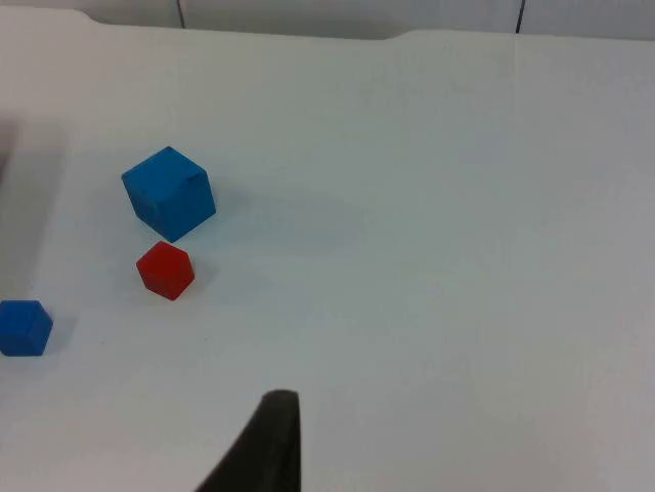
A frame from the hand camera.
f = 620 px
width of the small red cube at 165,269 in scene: 4.1 cm
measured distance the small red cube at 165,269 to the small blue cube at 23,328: 10.4 cm
